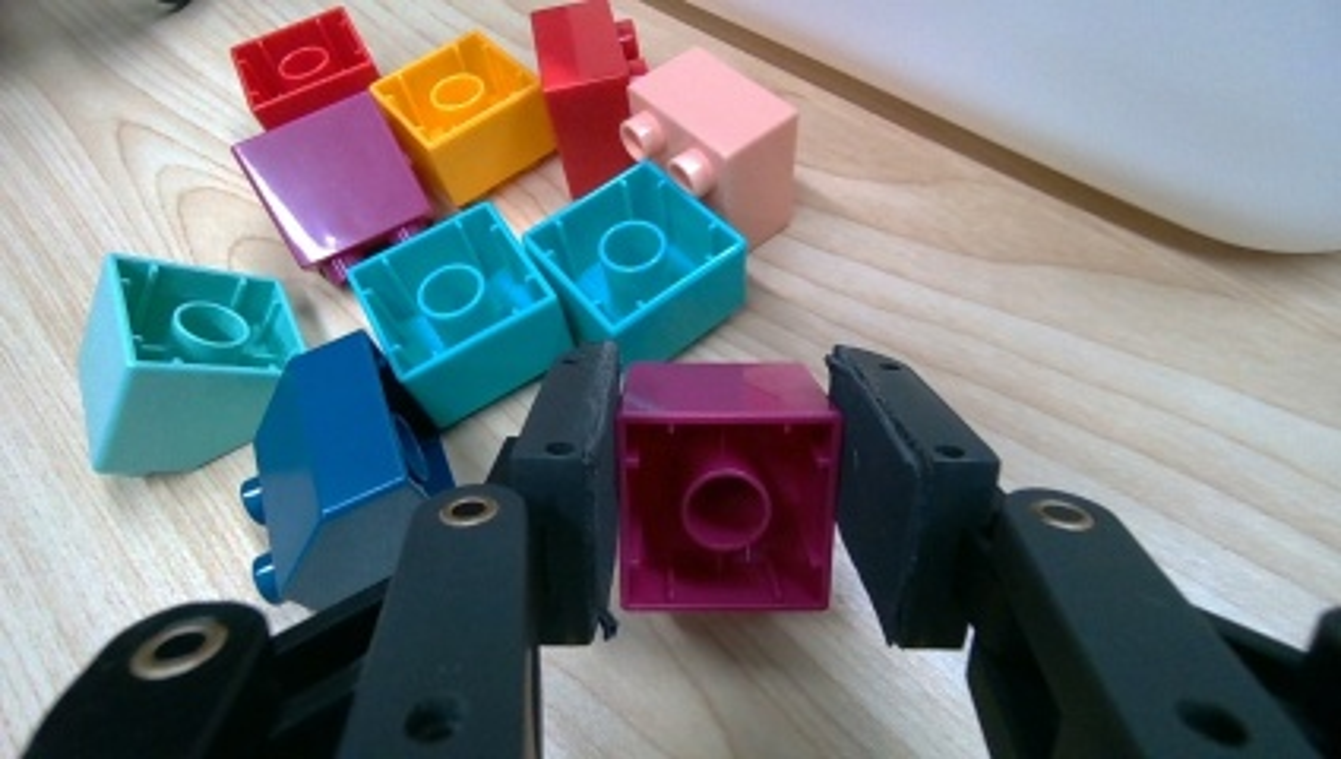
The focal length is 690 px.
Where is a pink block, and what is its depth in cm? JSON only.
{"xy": [710, 124], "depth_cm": 13.3}
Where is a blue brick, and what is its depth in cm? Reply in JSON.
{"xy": [640, 257], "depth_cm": 13.9}
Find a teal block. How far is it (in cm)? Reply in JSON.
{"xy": [194, 339], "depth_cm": 12.9}
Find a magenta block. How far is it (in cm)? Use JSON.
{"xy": [757, 513], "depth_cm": 9.2}
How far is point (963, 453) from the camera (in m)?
0.070
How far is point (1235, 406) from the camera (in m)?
0.127
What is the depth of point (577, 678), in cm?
11.3
